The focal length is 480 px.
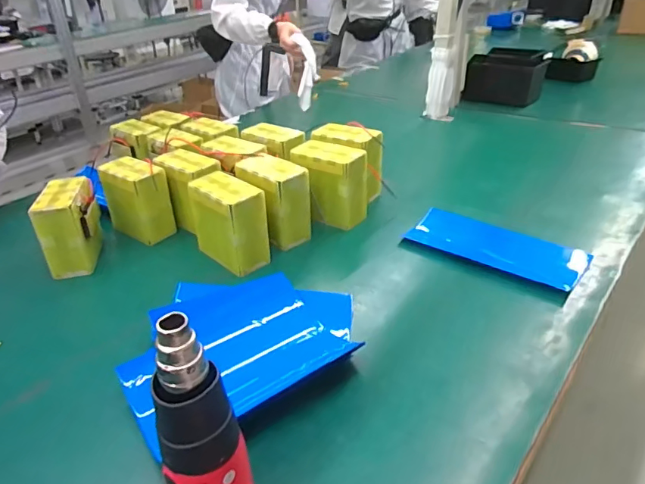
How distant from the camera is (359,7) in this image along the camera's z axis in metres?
2.660

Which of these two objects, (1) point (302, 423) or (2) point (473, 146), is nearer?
(1) point (302, 423)

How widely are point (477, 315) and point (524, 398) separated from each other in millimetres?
172

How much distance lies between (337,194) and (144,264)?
39.3cm

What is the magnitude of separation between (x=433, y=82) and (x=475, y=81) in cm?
25.3

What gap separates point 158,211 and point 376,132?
1.548ft

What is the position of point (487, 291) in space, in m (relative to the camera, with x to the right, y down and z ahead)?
(0.259, 0.078, 0.794)

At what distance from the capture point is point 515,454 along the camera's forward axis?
53.8cm

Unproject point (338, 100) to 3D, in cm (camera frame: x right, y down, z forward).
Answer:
(5.5, -51.2, 174.6)

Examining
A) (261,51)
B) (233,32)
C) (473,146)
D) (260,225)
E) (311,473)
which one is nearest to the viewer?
(311,473)

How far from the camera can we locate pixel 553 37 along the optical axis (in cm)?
252.9

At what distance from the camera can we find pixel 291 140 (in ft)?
3.357

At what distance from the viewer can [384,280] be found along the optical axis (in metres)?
0.835

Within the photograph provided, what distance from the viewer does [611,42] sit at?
2.331 metres

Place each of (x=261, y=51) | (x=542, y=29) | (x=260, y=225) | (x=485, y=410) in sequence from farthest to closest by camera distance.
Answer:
1. (x=542, y=29)
2. (x=261, y=51)
3. (x=260, y=225)
4. (x=485, y=410)

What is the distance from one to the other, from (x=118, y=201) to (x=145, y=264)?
137 mm

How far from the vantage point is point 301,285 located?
0.806 m

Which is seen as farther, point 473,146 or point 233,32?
point 233,32

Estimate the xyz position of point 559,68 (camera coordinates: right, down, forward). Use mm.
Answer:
(818, -604, 1762)

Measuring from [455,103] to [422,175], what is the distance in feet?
1.691

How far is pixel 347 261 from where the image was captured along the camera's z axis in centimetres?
88.0

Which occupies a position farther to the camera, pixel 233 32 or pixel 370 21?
pixel 370 21

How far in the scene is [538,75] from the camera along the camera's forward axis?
1522 mm
